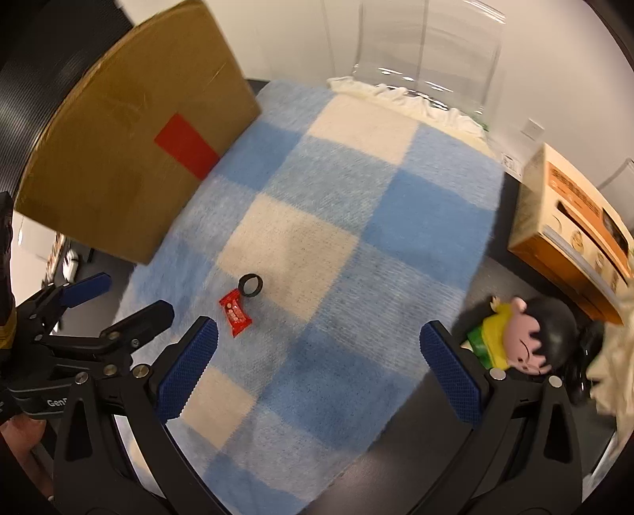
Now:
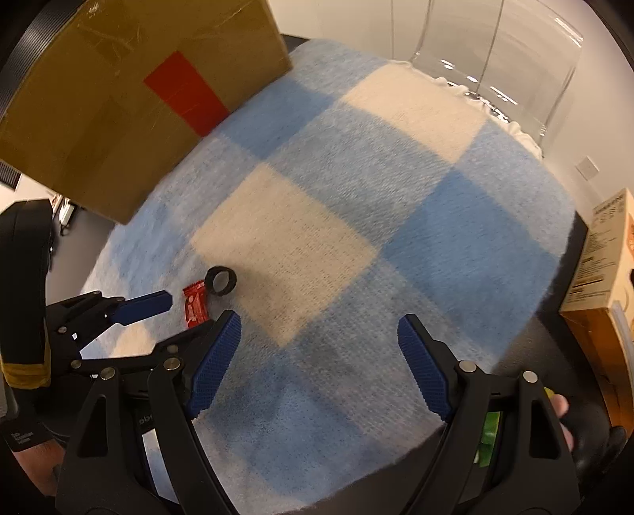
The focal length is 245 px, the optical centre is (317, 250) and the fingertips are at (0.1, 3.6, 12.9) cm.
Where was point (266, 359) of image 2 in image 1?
[298, 334]
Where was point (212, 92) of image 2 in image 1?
[205, 143]
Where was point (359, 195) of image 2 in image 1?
[337, 202]
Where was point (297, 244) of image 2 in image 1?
[302, 246]
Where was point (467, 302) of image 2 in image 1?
[429, 256]
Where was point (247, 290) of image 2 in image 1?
[272, 288]
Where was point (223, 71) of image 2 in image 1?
[211, 124]
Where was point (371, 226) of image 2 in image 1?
[349, 222]
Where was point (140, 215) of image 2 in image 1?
[160, 253]
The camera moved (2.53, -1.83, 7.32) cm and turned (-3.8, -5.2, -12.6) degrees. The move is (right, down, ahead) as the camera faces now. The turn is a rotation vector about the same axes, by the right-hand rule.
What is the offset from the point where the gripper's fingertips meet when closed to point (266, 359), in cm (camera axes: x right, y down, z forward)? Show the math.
In image 1: (298, 334)
Lens distortion: too large to triangulate
Depth ≈ 16.9 cm
Right of the camera ≈ -3.9 cm
Down from the camera ≈ 8.2 cm
Offset = (right, down, depth) - fingertips = (-3.9, 8.2, 16.9) - (0.1, 3.6, 12.9) = (-4.0, 4.6, 4.0) cm
Is that point where the fingertips would close? no
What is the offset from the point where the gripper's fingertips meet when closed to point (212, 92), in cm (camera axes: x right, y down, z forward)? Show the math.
In image 1: (205, 143)
Lens distortion: too large to triangulate
Depth ≈ 19.8 cm
Right of the camera ≈ -11.0 cm
Down from the camera ≈ -16.4 cm
Offset = (right, down, depth) - fingertips = (-11.0, -16.4, 19.8) - (0.1, 3.6, 12.9) = (-11.1, -20.0, 6.9) cm
Is that point where the fingertips would close? no
